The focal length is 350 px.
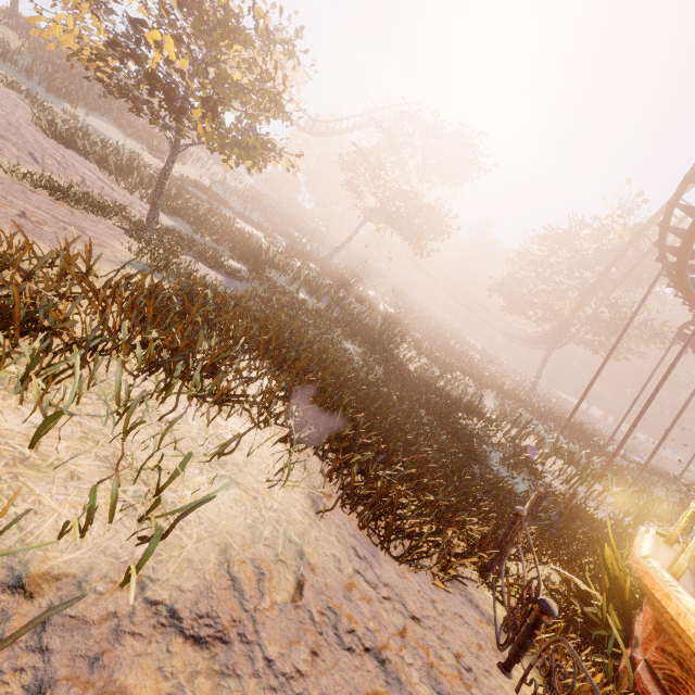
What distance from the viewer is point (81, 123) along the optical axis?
19812mm

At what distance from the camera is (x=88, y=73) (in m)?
28.3

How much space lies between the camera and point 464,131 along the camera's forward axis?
28.2 m

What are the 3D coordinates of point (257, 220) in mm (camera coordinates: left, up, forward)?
(7126, 10063, 27641)

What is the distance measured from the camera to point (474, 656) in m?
2.83

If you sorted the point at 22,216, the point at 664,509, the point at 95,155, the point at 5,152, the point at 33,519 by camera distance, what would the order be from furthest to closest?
the point at 664,509, the point at 95,155, the point at 5,152, the point at 22,216, the point at 33,519

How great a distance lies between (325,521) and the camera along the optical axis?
282 cm

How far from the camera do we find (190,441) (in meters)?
2.44

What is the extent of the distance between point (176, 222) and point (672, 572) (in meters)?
15.7

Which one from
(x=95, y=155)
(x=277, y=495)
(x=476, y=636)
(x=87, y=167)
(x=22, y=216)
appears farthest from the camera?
(x=95, y=155)

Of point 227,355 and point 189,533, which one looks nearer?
point 189,533

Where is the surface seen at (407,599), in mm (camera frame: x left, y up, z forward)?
(-488, -2046, 2816)

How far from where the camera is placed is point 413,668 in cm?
213

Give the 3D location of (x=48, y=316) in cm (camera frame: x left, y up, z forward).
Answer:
(206, 21, 239)

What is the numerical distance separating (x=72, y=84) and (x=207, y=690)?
35567mm

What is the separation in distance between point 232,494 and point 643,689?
15.5ft

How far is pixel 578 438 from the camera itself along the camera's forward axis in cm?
2405

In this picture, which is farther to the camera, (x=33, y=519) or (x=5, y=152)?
(x=5, y=152)

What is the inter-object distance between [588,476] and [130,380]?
14.5 metres

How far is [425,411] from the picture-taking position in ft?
32.9

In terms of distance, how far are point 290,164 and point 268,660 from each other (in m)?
10.5

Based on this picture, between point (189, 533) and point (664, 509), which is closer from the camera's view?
point (189, 533)

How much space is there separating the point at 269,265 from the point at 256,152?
7.65 metres
